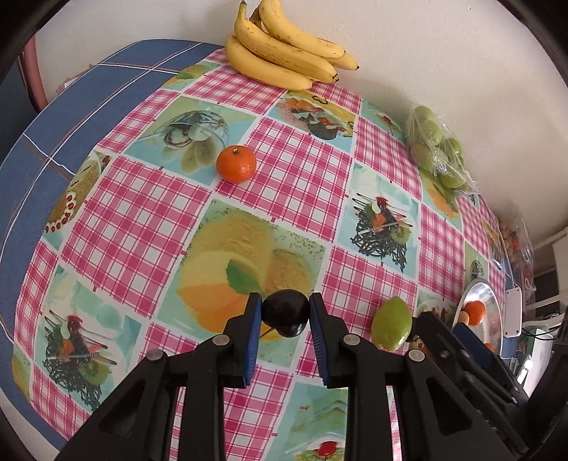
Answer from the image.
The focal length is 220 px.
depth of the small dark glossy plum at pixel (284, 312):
11cm
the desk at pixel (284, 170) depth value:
22cm
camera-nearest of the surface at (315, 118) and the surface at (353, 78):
the surface at (315, 118)
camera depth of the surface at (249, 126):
23cm
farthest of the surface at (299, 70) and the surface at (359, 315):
the surface at (299, 70)
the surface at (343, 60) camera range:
26cm
